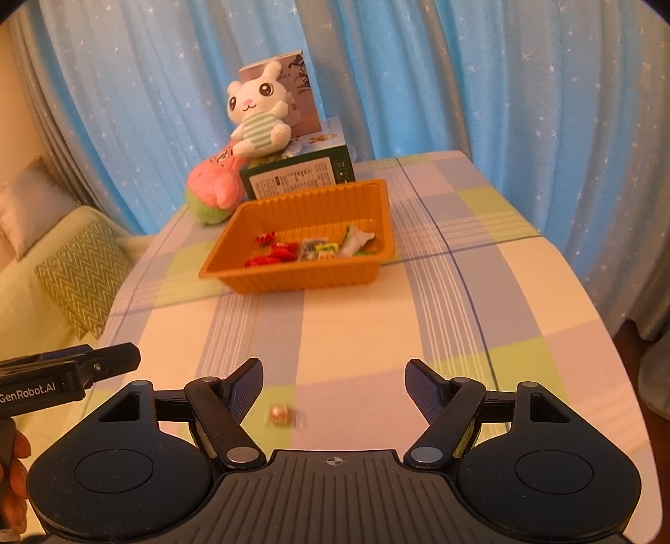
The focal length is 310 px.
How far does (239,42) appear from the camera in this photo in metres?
0.622

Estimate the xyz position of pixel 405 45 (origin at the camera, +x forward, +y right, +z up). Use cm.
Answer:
(58.8, 17.8, 60.2)

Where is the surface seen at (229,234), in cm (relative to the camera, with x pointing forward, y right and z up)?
(49.0, -17.1, 8.9)

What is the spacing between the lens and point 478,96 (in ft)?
2.008

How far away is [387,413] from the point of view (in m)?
0.293

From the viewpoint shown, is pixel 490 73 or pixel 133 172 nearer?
pixel 490 73

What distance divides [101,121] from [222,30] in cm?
71.8

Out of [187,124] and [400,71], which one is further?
[187,124]

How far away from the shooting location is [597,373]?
0.796 feet

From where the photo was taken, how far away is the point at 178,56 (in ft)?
2.113

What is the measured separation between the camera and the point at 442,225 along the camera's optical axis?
0.481 metres

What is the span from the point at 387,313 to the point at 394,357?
0.065 metres

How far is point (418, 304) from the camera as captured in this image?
0.383 meters

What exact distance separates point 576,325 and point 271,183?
1.733 feet

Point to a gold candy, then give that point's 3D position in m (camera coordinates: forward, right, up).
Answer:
(282,414), at (0.305, -0.054, -0.130)

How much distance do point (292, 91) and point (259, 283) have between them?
15.88 inches

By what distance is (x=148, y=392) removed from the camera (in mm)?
76

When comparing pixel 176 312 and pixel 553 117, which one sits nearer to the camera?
pixel 176 312
